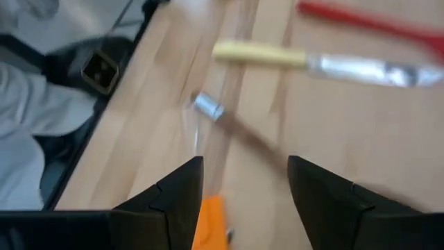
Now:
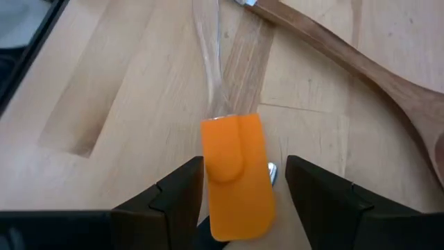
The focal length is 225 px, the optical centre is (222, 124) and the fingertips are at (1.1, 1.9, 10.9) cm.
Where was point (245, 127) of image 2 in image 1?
[211, 205]
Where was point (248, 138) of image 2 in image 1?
[213, 214]
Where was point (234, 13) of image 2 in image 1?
[207, 122]
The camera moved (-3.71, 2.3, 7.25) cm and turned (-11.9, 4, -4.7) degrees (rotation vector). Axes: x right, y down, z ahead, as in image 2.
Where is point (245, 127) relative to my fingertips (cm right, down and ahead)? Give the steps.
In image 1: (211, 205)
Lens distortion: small
With the camera's turn undone = (211, 205) rotated by (11.9, -4, 4.7) degrees = (192, 154)
Shift in x = 192 - 245 = -53 px
Pixels from centre = 192 - 222 = -30 px
Depth = (focal length · move right - pixels from centre · move ahead) / shift = (225 · (-3.71) - (-30) · 7.25) / (-53) = (-834.75 - (-217.5)) / (-53) = -617.25 / (-53) = 11.6 cm
Right of the camera = (x - centre x) · depth / focal length = (245 - 222) · 11.6 / 225 = 1.2 cm
Down from the camera = (y - centre y) · depth / focal length = (127 - 124) · 11.6 / 225 = 0.2 cm
From the fingertips = (right, down, depth) - fingertips = (1.2, 0.2, 11.6) - (1.1, 1.9, 10.9) = (0.1, -1.7, 0.7) cm
Would the fingertips close on that exact spot? maybe
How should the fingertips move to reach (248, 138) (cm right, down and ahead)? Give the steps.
In image 1: (213, 214)
Lens distortion: small
With the camera's turn undone = (213, 214) rotated by (11.9, -4, 4.7) degrees = (193, 162)
Shift in x = 193 - 248 = -55 px
Pixels from centre = 193 - 222 = -29 px
Depth = (focal length · move right - pixels from centre · move ahead) / shift = (225 · (-3.71) - (-29) · 7.25) / (-55) = (-834.75 - (-210.25)) / (-55) = -624.5 / (-55) = 11.4 cm
Right of the camera = (x - centre x) · depth / focal length = (248 - 222) · 11.4 / 225 = 1.3 cm
Down from the camera = (y - centre y) · depth / focal length = (138 - 124) · 11.4 / 225 = 0.7 cm
From the fingertips = (right, down, depth) - fingertips = (1.3, 0.7, 11.4) - (1.1, 1.9, 10.9) = (0.2, -1.2, 0.5) cm
Would the fingertips close on that exact spot? maybe
